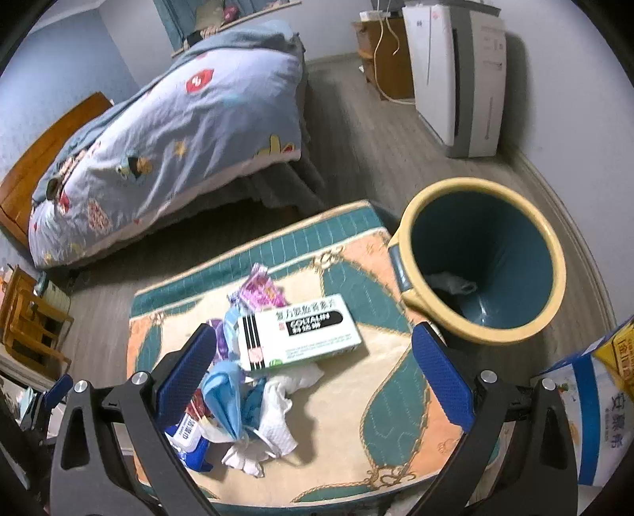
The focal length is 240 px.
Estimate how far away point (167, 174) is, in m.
0.497
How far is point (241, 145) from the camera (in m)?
0.415
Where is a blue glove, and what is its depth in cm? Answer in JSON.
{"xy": [226, 397], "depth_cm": 18.9}
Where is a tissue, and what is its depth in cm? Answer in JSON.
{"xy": [274, 421], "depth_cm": 19.6}
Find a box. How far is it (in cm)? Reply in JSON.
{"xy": [301, 332], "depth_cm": 25.6}
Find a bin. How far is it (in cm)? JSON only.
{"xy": [484, 262], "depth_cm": 40.6}
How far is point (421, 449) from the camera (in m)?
0.178
